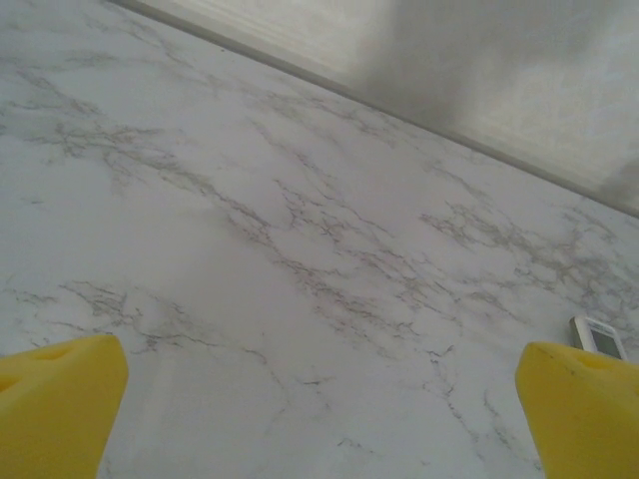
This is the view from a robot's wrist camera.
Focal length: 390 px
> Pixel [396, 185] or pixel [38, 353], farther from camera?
pixel [396, 185]
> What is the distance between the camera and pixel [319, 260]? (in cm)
32.0
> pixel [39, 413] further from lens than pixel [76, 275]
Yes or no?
No.
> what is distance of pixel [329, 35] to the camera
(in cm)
46.6
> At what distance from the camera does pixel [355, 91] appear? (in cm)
51.3
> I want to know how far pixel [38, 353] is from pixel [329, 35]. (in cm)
47.4
